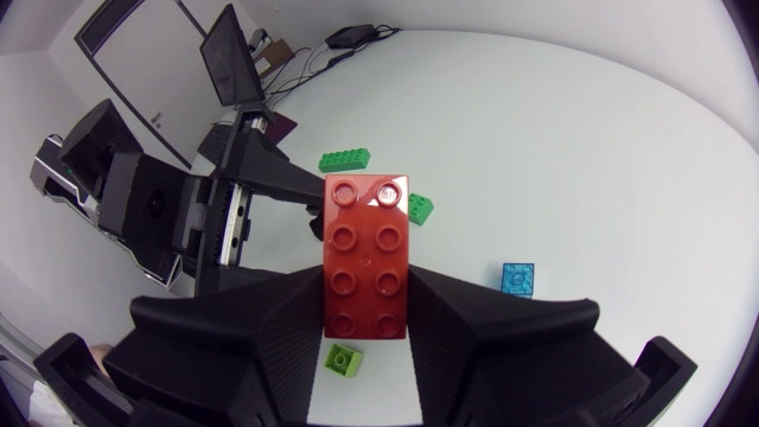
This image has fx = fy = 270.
How far into the scene is the long green brick located at (345, 157), counting from the camera? Answer in metres. Round it. Leave out the unit.
0.47

How far into the scene is the top long red brick located at (365, 254), counting from the camera? Answer in metres. Round it. Leave out the unit.
0.10

What's the actual width across the top long red brick located at (365, 254)? Answer in metres. Round it. Leave out the unit.
0.03

